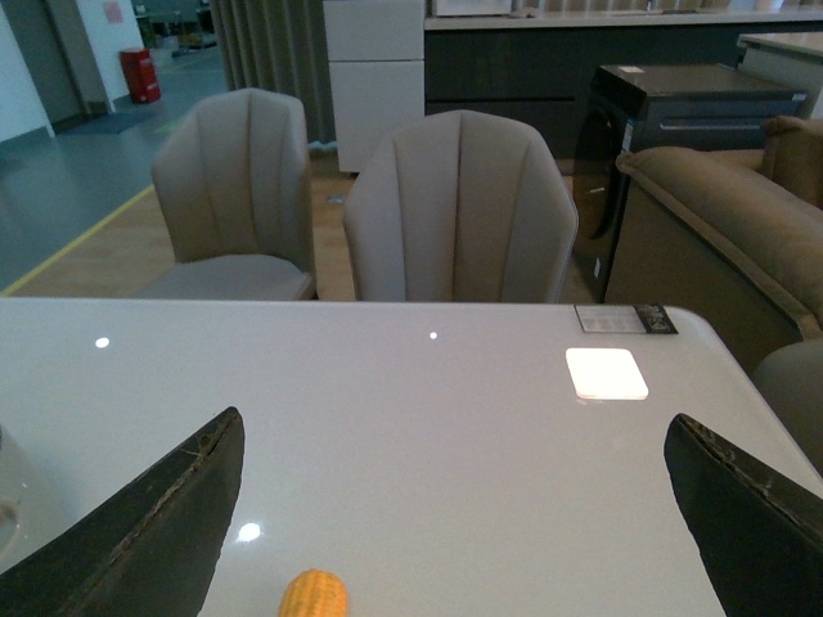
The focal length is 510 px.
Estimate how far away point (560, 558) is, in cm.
46.1
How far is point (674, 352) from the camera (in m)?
0.736
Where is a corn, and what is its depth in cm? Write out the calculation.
Location: (315, 595)
Endpoints: (284, 593), (347, 593)
Apparent span = 347 - 284 = 63 px
Real span ≈ 4.7 cm
Distance = focal length * real span / apparent span = 510 * 4.7 / 63 = 38.0 cm
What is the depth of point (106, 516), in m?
0.070
